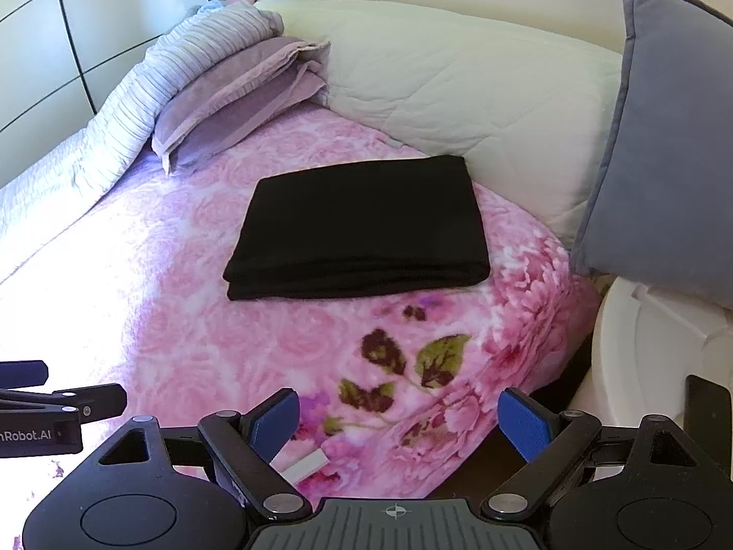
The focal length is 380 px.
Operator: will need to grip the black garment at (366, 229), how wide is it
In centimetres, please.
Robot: The black garment at (366, 229): about 36 centimetres.
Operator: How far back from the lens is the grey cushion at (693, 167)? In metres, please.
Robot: Estimated at 0.34 metres.
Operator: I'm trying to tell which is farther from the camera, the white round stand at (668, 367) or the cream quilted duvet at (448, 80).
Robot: My answer is the cream quilted duvet.
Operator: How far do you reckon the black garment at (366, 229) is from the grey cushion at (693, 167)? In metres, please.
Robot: Roughly 0.46 metres in a straight line.
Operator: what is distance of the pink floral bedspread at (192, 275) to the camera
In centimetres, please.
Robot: Its depth is about 55 centimetres.
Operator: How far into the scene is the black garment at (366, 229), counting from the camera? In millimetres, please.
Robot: Roughly 524 millimetres.
